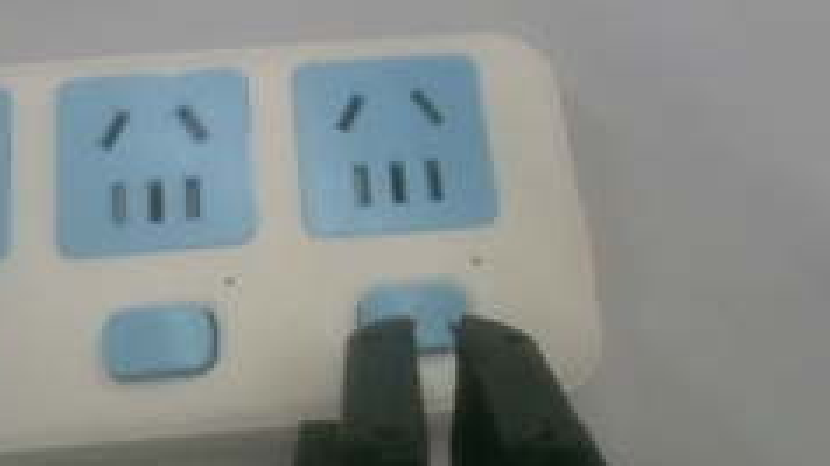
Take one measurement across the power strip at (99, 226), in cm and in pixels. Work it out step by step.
Physical span ≈ 7.1 cm
Endpoints: (88, 60), (116, 452)
Apparent span = √((116 - 88)² + (452 - 60)²) = 393 px
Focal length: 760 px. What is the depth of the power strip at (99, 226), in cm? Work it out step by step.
Distance = focal length × physical span / apparent span = 760 × 7.1 / 393 = 13.7 cm
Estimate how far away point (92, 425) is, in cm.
12.2
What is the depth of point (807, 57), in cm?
17.8
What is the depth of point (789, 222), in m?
0.168
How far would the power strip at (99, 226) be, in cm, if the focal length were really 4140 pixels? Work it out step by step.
Distance = focal length × physical span / apparent span = 4140 × 7.1 / 393 = 74.8 cm
